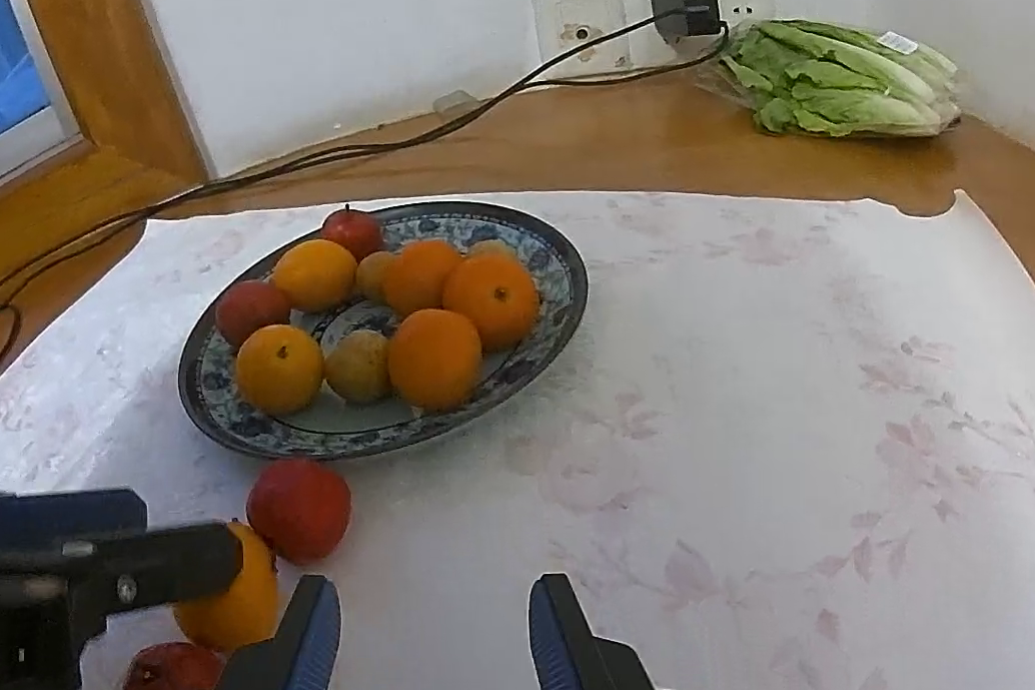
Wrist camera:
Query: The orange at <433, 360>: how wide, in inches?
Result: 1.2 in
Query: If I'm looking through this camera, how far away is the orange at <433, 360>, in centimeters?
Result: 20.1 cm
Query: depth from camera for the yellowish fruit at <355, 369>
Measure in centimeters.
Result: 21.7 cm
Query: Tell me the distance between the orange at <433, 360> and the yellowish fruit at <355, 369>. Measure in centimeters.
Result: 3.2 cm
